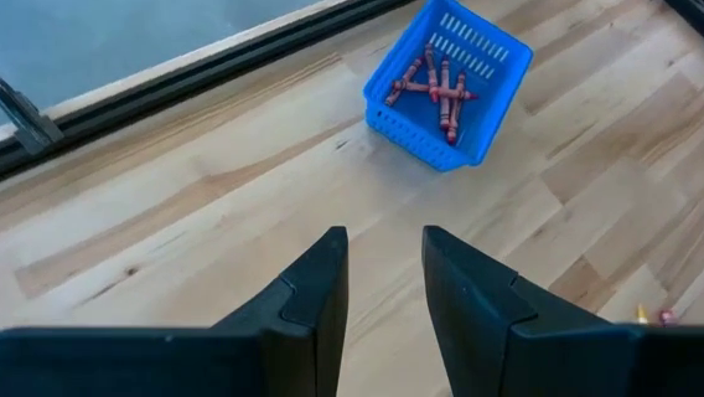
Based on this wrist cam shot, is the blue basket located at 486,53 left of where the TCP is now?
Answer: no
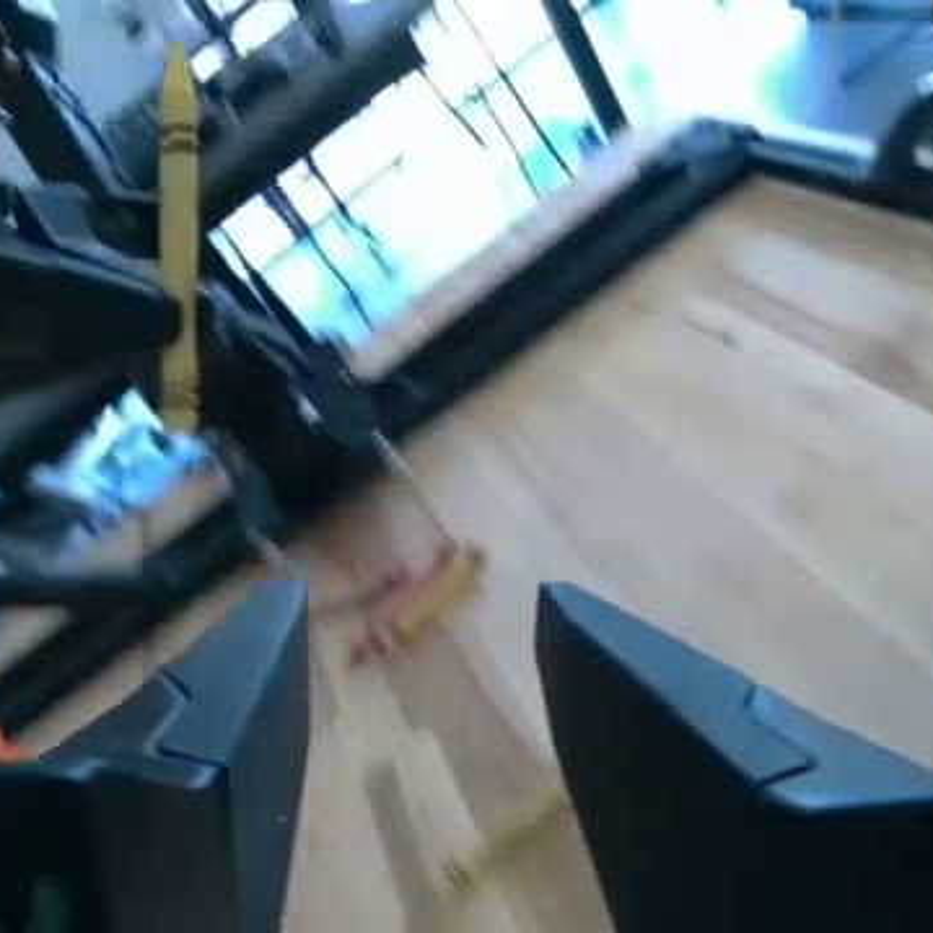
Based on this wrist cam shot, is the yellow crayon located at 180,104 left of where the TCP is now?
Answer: yes
